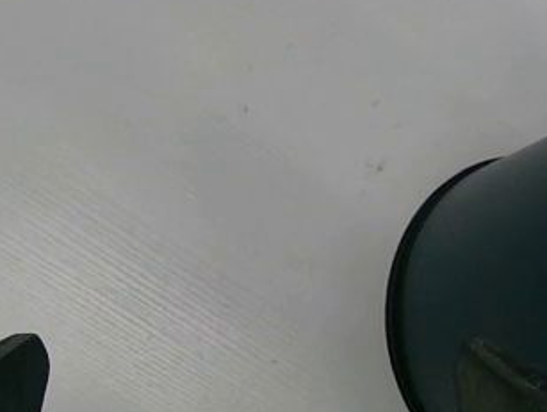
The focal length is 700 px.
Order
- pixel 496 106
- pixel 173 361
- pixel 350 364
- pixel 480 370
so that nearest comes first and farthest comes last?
1. pixel 480 370
2. pixel 173 361
3. pixel 350 364
4. pixel 496 106

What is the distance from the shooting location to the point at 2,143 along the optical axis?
0.397 metres

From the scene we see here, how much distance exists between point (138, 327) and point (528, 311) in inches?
8.21

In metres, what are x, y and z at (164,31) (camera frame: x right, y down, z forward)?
(-0.067, -0.107, 0.444)

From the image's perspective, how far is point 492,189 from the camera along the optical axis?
1.240 ft

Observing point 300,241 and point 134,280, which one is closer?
point 134,280

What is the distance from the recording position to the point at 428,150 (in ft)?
1.556

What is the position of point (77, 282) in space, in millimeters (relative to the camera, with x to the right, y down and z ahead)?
(-110, 43, 387)

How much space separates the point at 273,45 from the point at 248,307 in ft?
0.565

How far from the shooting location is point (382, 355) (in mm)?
425

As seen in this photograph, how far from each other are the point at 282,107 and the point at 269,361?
0.160m

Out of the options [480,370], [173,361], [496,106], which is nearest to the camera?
[480,370]

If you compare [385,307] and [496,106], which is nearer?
[385,307]

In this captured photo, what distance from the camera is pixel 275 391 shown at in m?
0.401

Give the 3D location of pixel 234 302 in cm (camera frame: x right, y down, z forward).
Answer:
(-2.3, 5.7, 40.9)

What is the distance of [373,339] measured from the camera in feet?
1.400

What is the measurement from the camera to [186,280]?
1.327 ft

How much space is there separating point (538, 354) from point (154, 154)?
9.52 inches

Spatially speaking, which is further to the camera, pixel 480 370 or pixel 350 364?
pixel 350 364

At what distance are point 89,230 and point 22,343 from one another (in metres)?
0.266

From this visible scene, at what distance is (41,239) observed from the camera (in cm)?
38.8

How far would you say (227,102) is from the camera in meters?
0.442

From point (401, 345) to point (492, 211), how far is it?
0.109 meters
